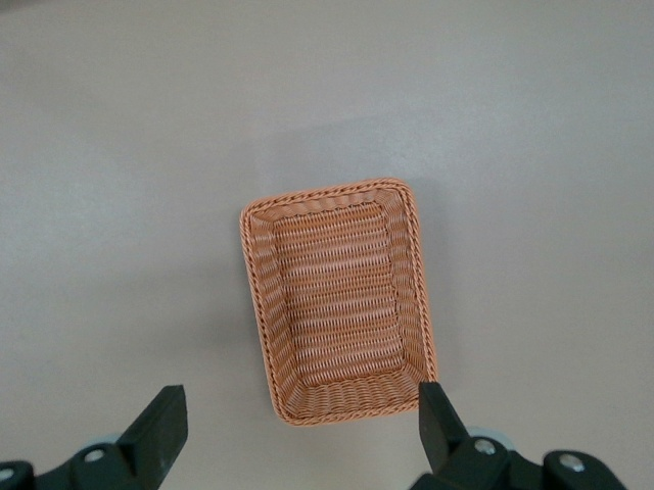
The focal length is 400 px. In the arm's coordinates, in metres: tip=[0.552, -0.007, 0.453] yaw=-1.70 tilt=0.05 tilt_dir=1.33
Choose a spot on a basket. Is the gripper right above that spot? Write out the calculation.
Basket: at (332, 252)
Where the gripper would land: (334, 253)
Gap right in the picture ≈ -0.002 m
Gap up in the picture ≈ 0.002 m
Picture right, in the arm's axes = (cos(yaw), sin(yaw)) = (cos(-1.70), sin(-1.70)) = (-0.129, -0.992)
Picture up, in the arm's axes = (-sin(yaw), cos(yaw)) = (0.992, -0.129)
Move = gap right * picture right + gap up * picture up = -0.002 * (-0.129, -0.992) + 0.002 * (0.992, -0.129) = (0.002, 0.002) m
Target = tip + move = (0.552, -0.007) + (0.002, 0.002) = (0.554, -0.005) m
Length of the move = sqrt(0.002^2 + 0.002^2) = 0.003 m
Lined up (within 0.02 m)? 0.003 < 0.02, so yes
